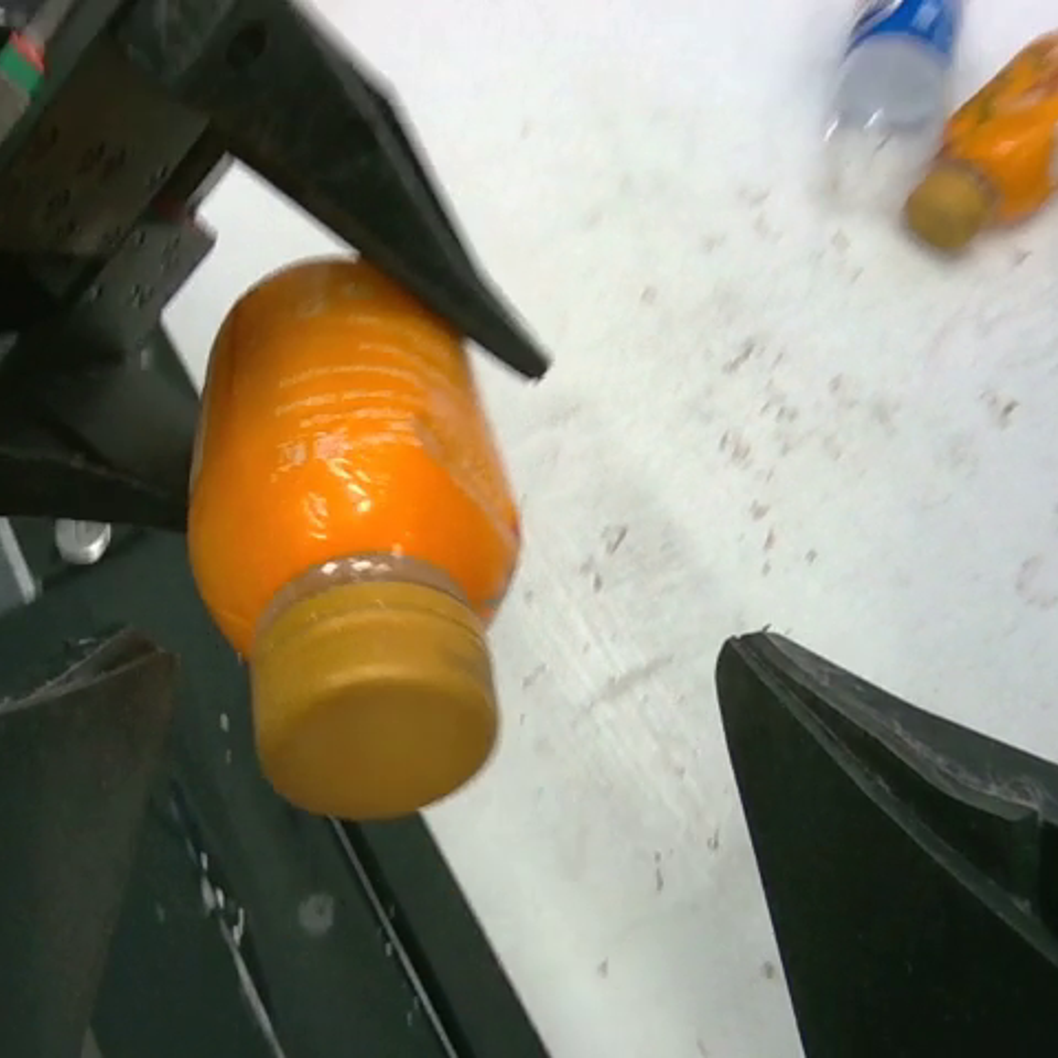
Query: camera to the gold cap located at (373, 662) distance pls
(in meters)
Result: 0.12 m.
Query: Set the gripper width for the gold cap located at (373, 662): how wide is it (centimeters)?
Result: 3 cm.
